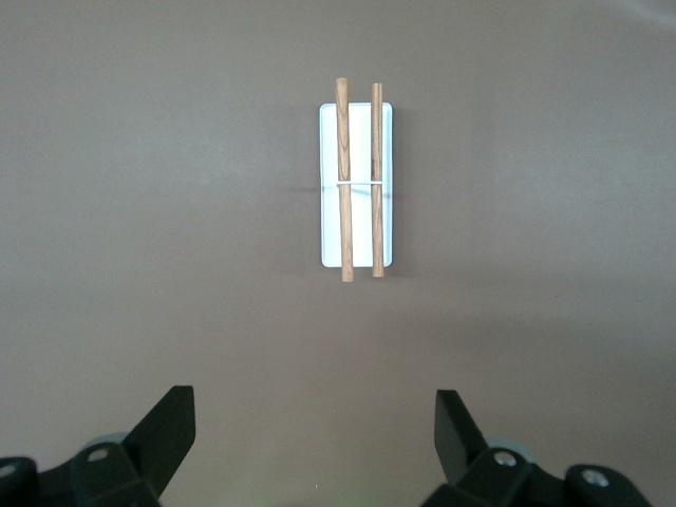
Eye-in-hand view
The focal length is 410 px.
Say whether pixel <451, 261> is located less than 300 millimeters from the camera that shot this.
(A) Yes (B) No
(B)
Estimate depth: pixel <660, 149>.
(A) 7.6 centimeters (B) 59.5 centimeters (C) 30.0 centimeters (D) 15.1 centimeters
(B)
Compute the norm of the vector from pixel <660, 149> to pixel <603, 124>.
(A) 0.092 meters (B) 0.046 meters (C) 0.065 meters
(A)
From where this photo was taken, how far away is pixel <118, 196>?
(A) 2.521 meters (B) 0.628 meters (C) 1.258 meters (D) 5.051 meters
(B)
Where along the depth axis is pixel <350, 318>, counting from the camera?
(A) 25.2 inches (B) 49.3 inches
(A)
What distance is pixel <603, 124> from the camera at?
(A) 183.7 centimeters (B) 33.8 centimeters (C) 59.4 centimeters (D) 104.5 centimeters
(C)
